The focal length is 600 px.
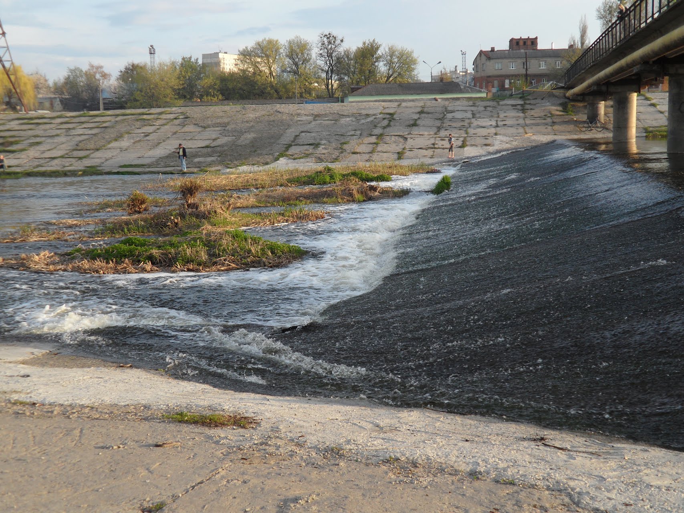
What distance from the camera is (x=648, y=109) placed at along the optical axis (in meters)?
40.6

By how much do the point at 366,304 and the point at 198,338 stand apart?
2.47 meters

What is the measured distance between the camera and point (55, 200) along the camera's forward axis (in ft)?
80.6

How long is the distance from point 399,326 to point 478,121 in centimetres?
3822

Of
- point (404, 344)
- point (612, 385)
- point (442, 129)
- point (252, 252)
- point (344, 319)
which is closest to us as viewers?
point (612, 385)

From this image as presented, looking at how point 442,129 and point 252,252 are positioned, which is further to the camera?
point 442,129

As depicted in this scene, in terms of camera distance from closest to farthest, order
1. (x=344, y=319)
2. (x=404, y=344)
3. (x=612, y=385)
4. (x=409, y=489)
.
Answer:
(x=409, y=489) → (x=612, y=385) → (x=404, y=344) → (x=344, y=319)

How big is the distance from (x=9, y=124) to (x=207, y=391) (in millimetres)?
53755

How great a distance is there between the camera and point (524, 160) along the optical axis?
928 inches

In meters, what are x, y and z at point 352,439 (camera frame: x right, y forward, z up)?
(0.07, 4.24, -1.30)

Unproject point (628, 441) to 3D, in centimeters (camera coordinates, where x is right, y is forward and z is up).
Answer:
(211, 443, -136)

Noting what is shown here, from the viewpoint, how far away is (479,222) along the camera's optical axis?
1332cm

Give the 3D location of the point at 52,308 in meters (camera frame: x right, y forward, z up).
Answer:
(-4.42, 9.16, -0.80)

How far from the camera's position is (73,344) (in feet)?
25.3

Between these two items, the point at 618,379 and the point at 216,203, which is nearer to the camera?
the point at 618,379

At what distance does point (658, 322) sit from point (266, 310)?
5.30 metres

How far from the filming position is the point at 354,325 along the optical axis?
7902 mm

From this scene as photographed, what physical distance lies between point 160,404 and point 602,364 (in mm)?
3936

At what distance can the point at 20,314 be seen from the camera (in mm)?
8984

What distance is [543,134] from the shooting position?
38.2m

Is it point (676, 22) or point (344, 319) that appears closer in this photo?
point (344, 319)

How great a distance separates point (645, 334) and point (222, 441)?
408 cm

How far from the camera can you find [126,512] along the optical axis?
3.13 metres
